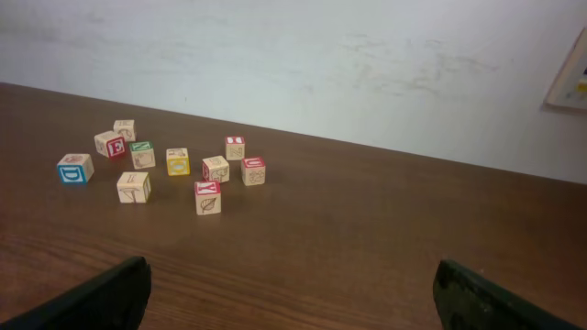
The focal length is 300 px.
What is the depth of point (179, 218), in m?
0.365
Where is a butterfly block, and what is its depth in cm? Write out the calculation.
Position in the image: (206, 188)
Edge pixels: (207, 182), (209, 214)
Size in pixels = sqrt((209 - 207)^2 + (214 - 182)^2) = 32 px
True size ≈ 4.1 cm
Distance = focal length * true size / size in pixels = 300 * 4.1 / 32 = 38.4 cm
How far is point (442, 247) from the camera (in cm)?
37.2
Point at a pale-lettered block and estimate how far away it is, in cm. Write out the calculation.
Position in the image: (133, 184)
Edge pixels: (133, 172), (133, 202)
Size in pixels = 202 - 172 = 30 px
True size ≈ 3.7 cm
Distance = focal length * true size / size in pixels = 300 * 3.7 / 30 = 37.0 cm
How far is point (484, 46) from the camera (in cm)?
50.1
